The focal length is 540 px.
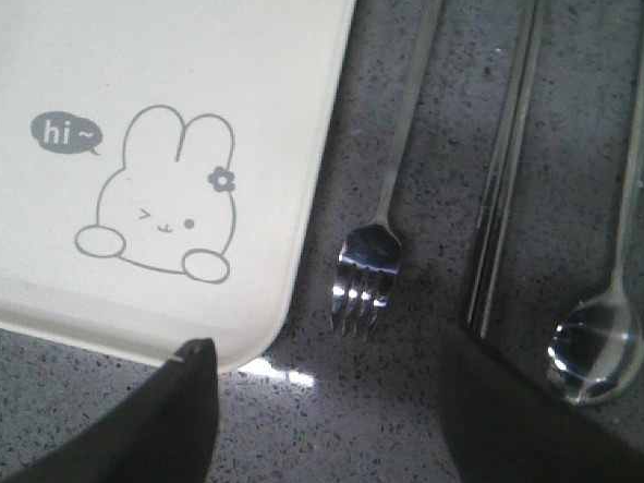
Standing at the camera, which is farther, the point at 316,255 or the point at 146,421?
the point at 316,255

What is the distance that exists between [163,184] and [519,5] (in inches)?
6.83

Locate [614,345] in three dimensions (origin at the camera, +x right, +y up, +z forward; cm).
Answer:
(11.9, -4.2, 22.2)

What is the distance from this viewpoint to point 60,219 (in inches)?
9.18

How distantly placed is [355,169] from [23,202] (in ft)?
0.47

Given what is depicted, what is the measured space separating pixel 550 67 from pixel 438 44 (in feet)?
0.16

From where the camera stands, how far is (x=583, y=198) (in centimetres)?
22.8

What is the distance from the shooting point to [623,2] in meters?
0.23

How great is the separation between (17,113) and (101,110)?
0.122 feet

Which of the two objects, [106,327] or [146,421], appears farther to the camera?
[106,327]

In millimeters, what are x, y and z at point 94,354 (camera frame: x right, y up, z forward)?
(-97, -48, 232)

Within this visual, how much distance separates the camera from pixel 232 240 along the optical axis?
23.0 centimetres

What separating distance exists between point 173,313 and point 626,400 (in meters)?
0.19

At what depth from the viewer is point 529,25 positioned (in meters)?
0.23

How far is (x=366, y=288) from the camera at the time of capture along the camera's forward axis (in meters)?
0.22

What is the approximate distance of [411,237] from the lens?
22.9cm

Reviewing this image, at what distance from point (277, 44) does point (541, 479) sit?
20.9cm

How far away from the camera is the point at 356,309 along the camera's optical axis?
0.23 metres

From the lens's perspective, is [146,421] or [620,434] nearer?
[146,421]

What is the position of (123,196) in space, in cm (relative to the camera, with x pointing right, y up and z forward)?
(-8.6, 1.9, 23.3)

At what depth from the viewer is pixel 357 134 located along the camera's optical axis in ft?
0.76
